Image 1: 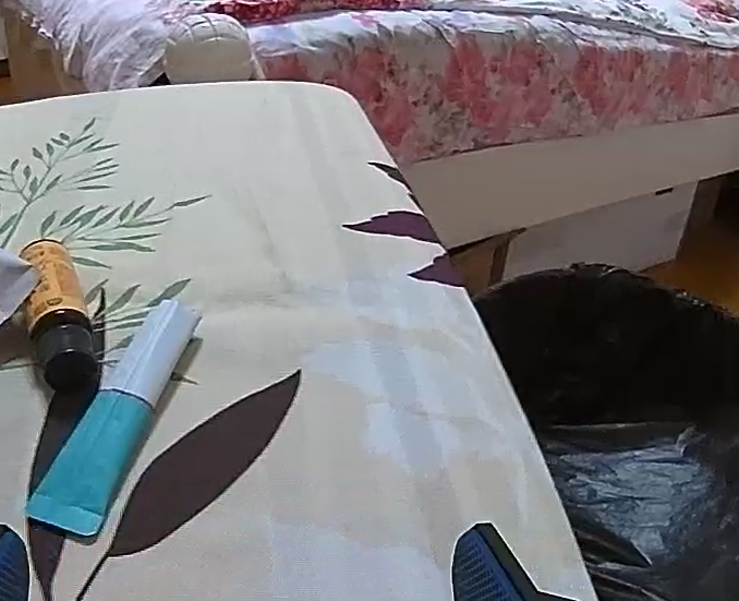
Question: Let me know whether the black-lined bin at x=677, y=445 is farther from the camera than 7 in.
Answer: Yes

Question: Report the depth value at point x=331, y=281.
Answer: About 11.1 in

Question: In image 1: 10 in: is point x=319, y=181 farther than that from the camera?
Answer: Yes

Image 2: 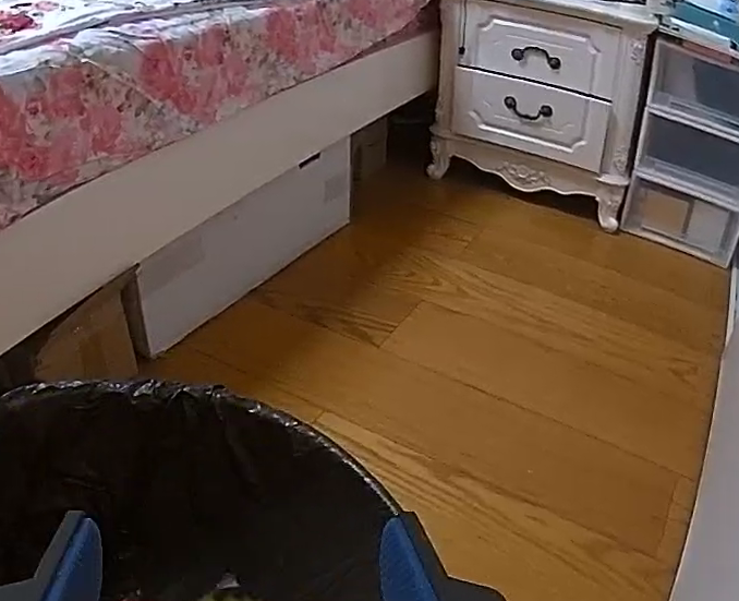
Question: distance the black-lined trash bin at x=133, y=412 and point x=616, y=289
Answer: About 52.7 in

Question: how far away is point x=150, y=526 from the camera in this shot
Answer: About 12.6 in

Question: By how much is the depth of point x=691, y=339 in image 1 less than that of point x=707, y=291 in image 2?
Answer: 41.8 in

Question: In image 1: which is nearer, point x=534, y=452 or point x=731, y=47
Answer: Point x=534, y=452

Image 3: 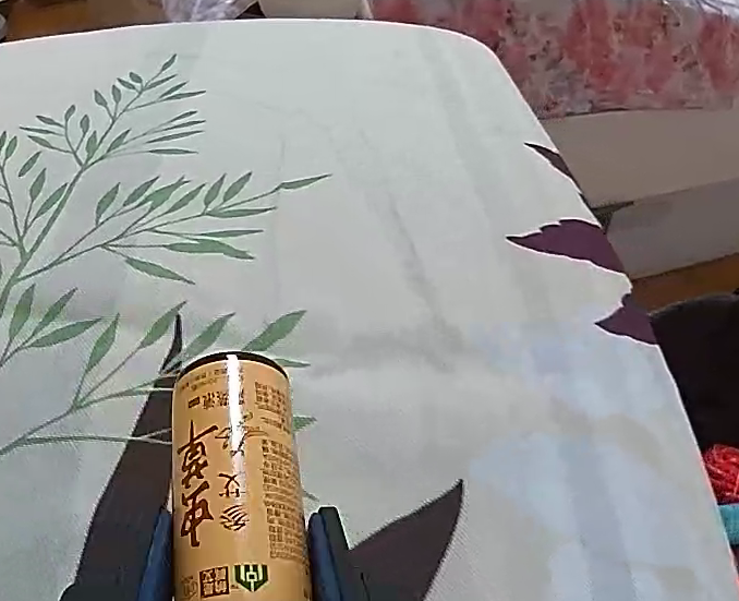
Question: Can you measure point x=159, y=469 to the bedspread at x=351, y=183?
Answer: About 5.4 in

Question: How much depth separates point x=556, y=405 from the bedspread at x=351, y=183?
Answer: About 2.7 in

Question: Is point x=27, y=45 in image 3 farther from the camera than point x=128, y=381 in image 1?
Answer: Yes

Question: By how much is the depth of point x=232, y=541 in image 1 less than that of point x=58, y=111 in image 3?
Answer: 4.3 in

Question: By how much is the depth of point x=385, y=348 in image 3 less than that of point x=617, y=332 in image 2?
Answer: 44.7 in

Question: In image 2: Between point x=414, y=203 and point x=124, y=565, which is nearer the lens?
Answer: Point x=124, y=565

